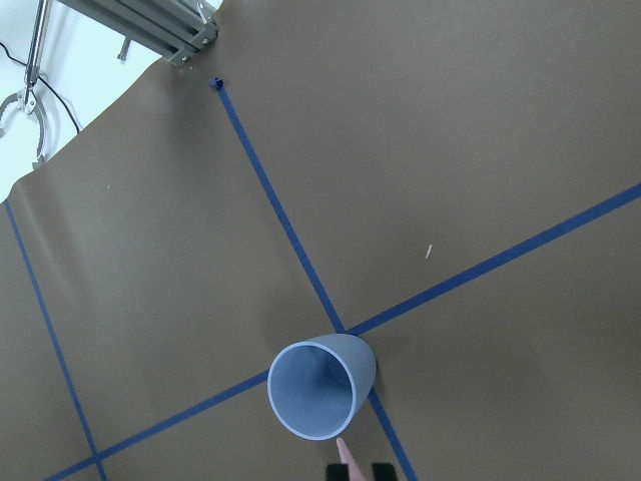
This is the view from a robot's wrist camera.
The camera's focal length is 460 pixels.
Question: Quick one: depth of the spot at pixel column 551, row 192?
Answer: Somewhere near 404 mm.

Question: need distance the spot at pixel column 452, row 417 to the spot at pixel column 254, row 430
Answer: It comes to 223 mm.

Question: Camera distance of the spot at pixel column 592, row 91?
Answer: About 391 mm from the camera.

